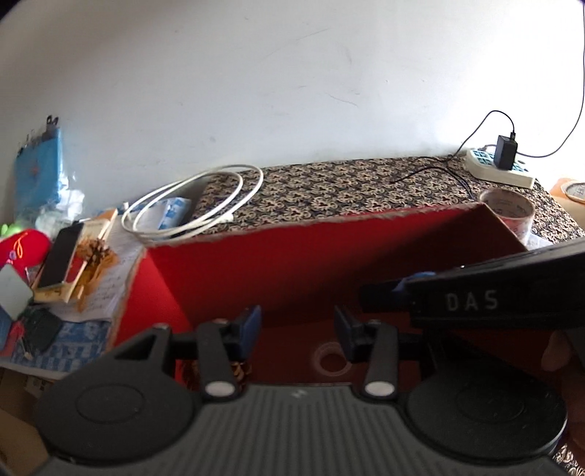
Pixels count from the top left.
1. Compute the depth of the red cardboard box near (x=293, y=256) in camera coordinates. Don't guess: give null if it isn't shown.
20.4 centimetres
2. Work out how far the spot at (x=261, y=244) is from the camera's viewpoint.
19.3 centimetres
3. At which pixel can you see the power strip, and how far away, in cm? Don't guess: give null if it isn't shown.
(x=515, y=177), 42.8 centimetres
